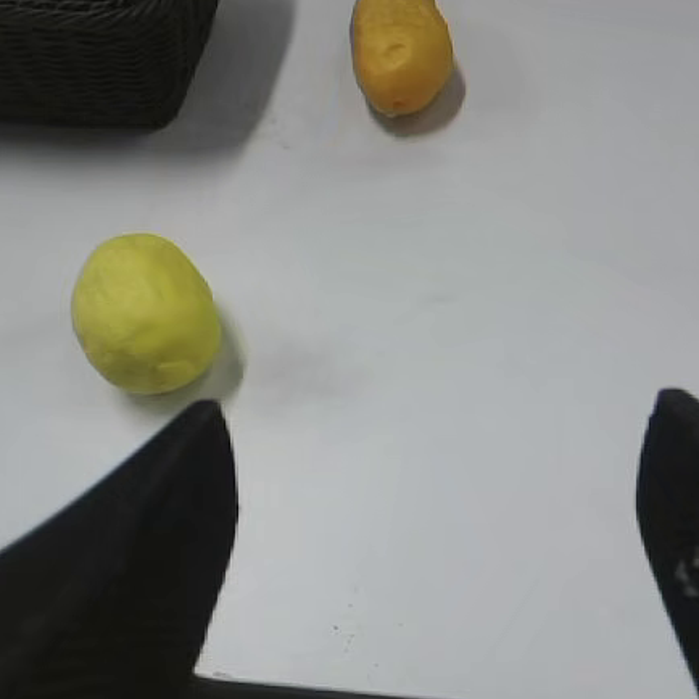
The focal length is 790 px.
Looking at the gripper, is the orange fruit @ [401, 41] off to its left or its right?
left
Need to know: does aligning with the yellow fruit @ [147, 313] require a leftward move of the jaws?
Yes.
